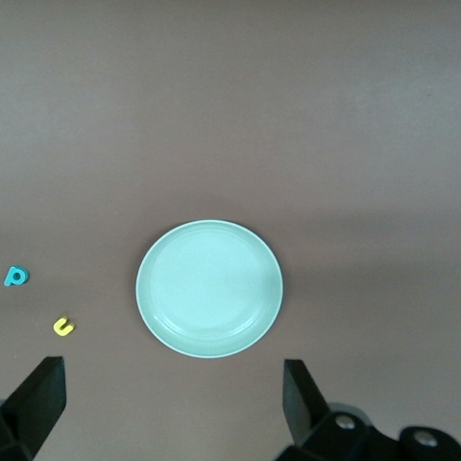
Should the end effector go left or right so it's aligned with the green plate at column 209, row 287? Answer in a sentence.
For the green plate at column 209, row 287, it's right.
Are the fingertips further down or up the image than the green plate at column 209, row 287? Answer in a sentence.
In the image, the fingertips appear further down.
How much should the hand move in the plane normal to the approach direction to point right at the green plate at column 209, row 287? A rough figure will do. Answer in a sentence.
Go 25mm right and 59mm down.
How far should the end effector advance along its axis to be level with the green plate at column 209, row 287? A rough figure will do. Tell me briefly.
Around 353mm to go.
